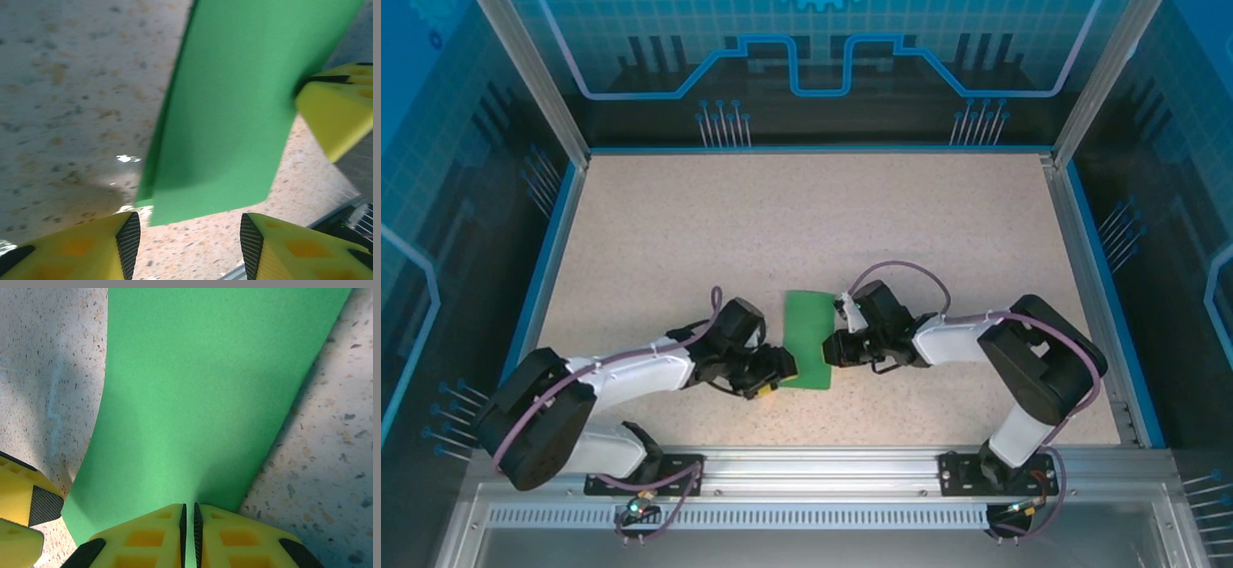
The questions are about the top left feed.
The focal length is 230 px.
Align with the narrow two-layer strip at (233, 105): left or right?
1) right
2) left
1)
